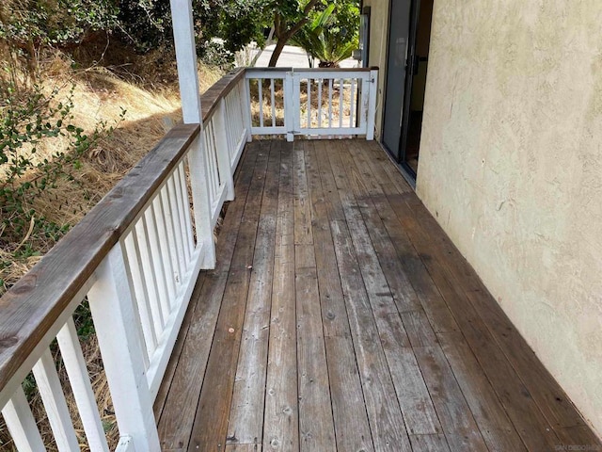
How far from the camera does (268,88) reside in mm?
10680

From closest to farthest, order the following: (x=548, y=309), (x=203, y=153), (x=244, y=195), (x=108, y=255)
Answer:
(x=108, y=255) → (x=548, y=309) → (x=203, y=153) → (x=244, y=195)

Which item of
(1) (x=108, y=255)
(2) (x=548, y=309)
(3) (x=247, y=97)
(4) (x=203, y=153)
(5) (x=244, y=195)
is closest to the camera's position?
(1) (x=108, y=255)

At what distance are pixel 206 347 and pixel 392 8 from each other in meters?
4.00

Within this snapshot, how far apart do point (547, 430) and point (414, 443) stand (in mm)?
494

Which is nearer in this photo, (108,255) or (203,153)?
(108,255)

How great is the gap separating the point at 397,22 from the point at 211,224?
118 inches

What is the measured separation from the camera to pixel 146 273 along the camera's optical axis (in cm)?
193

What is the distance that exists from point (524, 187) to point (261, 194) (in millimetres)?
2335

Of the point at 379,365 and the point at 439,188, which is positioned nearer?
the point at 379,365

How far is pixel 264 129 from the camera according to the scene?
18.6ft

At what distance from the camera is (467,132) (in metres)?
2.72

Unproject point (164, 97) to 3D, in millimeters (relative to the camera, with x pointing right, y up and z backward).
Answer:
(-1941, 1821, -6398)

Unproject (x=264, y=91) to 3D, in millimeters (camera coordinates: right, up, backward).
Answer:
(-851, 3150, -10602)

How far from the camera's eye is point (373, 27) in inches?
223

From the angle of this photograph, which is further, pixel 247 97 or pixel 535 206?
pixel 247 97

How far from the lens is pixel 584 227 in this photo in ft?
5.35

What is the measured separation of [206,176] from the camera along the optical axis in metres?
2.59

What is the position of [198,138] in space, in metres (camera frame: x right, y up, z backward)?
(-0.56, 0.48, -2.46)

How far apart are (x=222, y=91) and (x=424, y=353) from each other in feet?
7.74

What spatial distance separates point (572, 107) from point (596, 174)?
0.29 metres

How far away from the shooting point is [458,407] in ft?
5.72

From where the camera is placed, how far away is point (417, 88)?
257 inches
